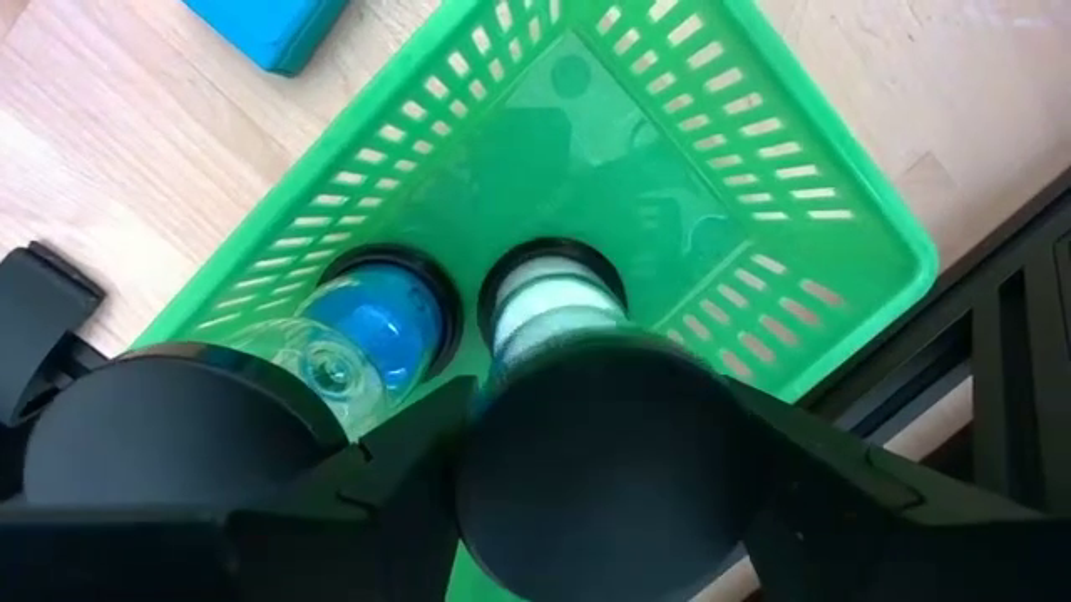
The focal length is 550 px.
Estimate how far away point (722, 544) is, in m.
0.078
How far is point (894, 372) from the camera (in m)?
0.174
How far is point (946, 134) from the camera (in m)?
0.173
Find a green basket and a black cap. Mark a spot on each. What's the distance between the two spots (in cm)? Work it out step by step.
Green basket: pixel (620, 124), depth ≈ 16.5 cm
Black cap: pixel (604, 515), depth ≈ 7.5 cm
Difference in the image plane ≈ 8.5 cm
Depth difference = 16.5 − 7.5 = 9.0 cm
Distance = √(difference in the image plane² + depth difference²) = √(8.5² + 9.0²) = 12.4 cm
